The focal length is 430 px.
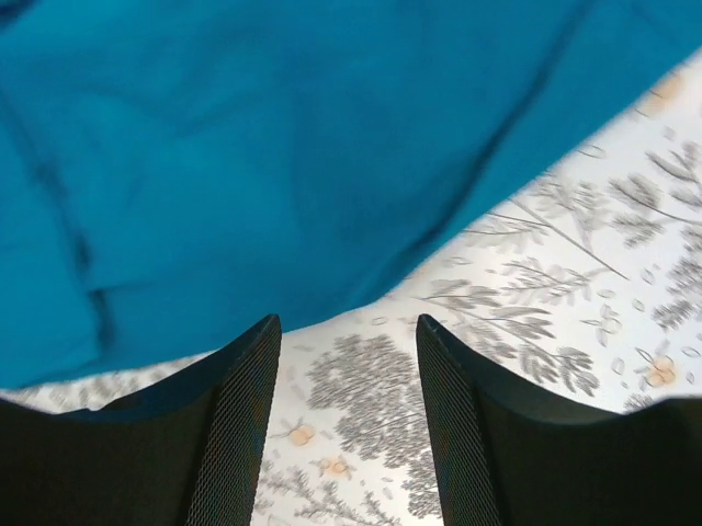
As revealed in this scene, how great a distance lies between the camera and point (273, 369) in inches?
5.18

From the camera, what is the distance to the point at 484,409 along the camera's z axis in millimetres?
72

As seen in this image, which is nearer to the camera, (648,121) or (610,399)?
(648,121)

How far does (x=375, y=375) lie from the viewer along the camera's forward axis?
22.7 centimetres

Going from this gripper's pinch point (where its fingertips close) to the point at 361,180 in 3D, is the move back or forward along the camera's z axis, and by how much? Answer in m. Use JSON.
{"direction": "forward", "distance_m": 0.041}

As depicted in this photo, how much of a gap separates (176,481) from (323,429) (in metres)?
0.186

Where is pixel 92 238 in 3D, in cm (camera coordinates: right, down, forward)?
(-12.5, -1.4, 20.6)

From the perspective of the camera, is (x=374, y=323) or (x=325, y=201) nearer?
(x=325, y=201)

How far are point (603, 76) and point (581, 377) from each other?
14.6cm

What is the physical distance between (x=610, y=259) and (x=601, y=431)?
0.192 m

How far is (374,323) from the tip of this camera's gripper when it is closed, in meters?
0.071

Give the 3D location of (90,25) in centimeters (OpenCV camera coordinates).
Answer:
(-10.3, -9.6, 16.9)

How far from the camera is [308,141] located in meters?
0.189

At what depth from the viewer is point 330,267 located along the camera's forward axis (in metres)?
0.202

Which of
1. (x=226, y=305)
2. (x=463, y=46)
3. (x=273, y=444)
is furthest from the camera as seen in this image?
(x=273, y=444)

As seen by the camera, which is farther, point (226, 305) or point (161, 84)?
point (226, 305)

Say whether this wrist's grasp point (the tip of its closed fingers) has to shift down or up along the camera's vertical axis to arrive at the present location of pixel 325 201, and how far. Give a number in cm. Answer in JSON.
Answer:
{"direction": "up", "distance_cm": 4.9}

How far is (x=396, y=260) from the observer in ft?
0.654

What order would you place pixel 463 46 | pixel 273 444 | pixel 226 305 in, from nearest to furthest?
pixel 463 46 < pixel 226 305 < pixel 273 444

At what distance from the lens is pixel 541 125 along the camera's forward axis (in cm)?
18.0

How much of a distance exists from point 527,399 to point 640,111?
17.1 cm

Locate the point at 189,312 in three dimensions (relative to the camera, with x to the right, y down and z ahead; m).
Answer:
(-0.082, 0.023, 0.217)

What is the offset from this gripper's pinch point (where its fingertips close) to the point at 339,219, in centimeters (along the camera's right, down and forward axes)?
(-0.4, -4.1, 4.6)

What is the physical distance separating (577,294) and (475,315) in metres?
0.051

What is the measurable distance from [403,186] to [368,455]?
0.151m

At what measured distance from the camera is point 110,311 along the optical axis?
217 mm

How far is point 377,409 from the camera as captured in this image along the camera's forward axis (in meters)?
0.233
